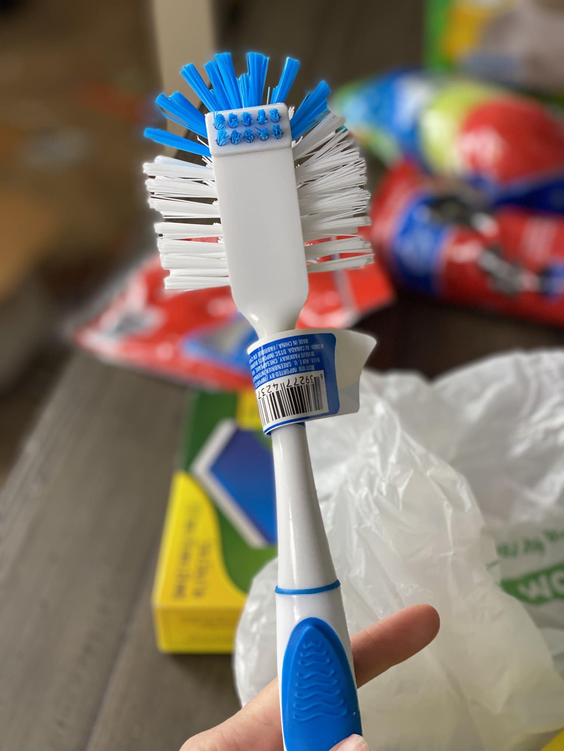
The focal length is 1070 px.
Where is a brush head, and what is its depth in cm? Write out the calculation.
Pixel: (256, 188)
Endpoints: (227, 55), (288, 327)
Span in pixels = sqrt((288 - 227)^2 + (327 - 55)^2) = 279 px
Actual span: about 10.4 cm
Depth = focal length * actual span / span in pixels = 1070 * 10.4 / 279 = 39.9 cm
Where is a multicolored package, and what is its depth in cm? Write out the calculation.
Pixel: (211, 324)
Endpoints: (76, 342), (392, 299)
Span in pixels = sqrt((392 - 76)^2 + (342 - 299)^2) = 319 px
Actual span: about 21.7 cm
Depth = focal length * actual span / span in pixels = 1070 * 21.7 / 319 = 72.8 cm
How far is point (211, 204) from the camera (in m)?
0.41
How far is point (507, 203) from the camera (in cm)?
79.3
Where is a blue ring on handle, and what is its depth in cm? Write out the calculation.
Pixel: (308, 591)
Endpoints: (276, 593), (340, 586)
Span in pixels = sqrt((340 - 276)^2 + (593 - 586)^2) = 64 px
Actual span: about 2.3 cm
Depth = focal length * actual span / span in pixels = 1070 * 2.3 / 64 = 38.5 cm
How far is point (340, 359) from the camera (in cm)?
39.3
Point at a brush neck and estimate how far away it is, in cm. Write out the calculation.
Pixel: (299, 515)
Endpoints: (287, 425), (308, 587)
Span in pixels = sqrt((308 - 287)^2 + (587 - 425)^2) = 163 px
Actual span: about 5.8 cm
Depth = focal length * actual span / span in pixels = 1070 * 5.8 / 163 = 38.1 cm
